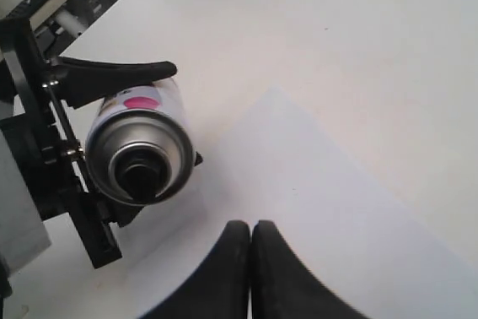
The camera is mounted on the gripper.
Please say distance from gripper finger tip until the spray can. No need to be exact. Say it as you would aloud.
fourteen centimetres
